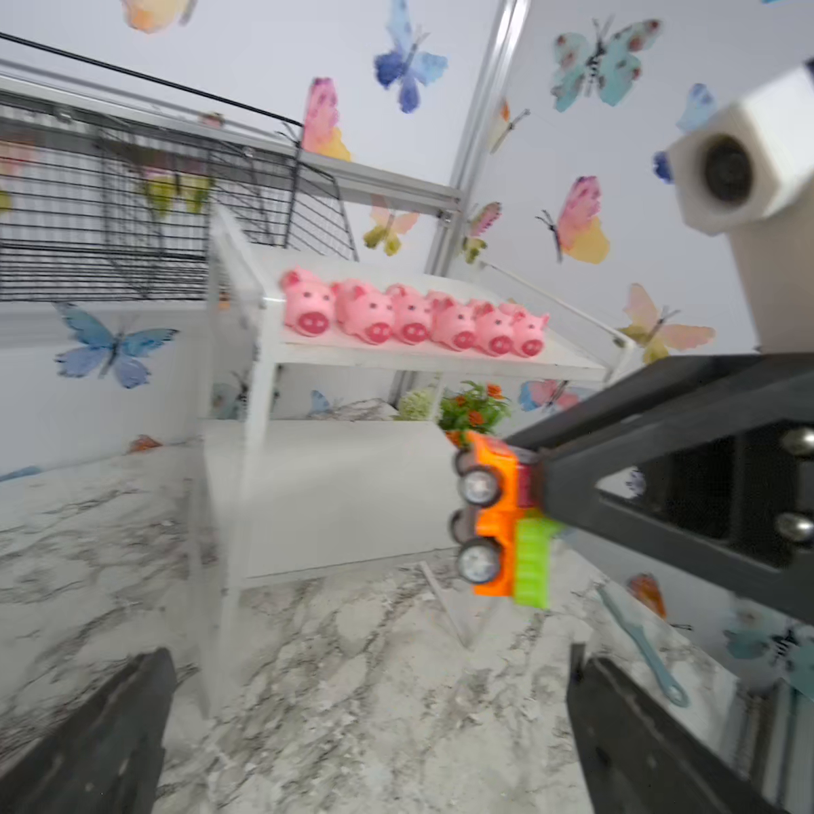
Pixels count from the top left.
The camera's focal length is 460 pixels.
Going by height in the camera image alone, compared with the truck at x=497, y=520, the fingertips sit lower.
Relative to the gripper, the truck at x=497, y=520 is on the right.
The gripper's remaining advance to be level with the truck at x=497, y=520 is 0.034 m.
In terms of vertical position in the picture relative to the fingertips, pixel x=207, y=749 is further down.
